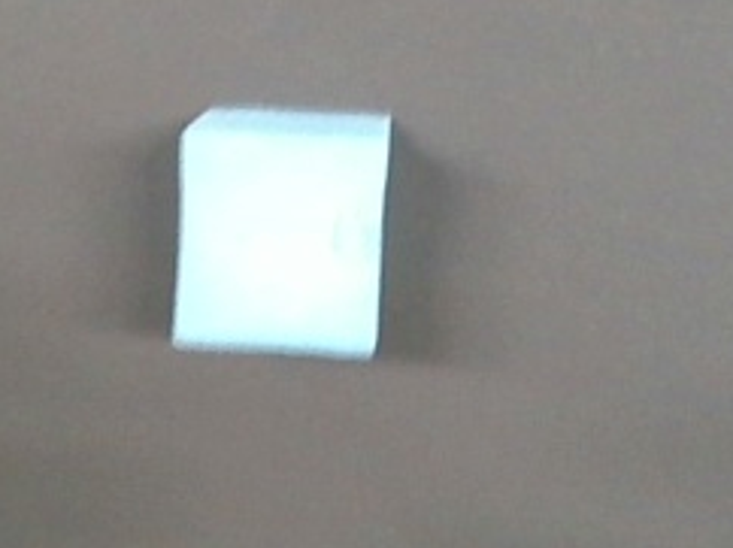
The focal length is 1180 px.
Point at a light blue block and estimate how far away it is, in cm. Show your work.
Position in the image: (280, 261)
Edge pixels: (181, 227), (381, 237)
Size in pixels = √((381 - 181)² + (237 - 227)²) = 200 px
Real size ≈ 5.5 cm
Depth = focal length × real size / size in pixels = 1180 × 5.5 / 200 = 32.5 cm
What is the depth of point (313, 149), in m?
0.32
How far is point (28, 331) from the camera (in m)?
0.40
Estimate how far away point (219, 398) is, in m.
0.40
